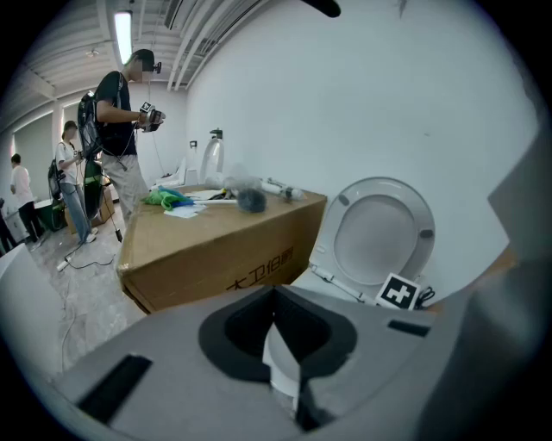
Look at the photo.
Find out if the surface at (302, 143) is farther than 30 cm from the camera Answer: Yes
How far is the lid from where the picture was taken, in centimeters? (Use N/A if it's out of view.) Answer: About 33.4 cm
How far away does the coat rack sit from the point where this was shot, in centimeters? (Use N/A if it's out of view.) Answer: N/A
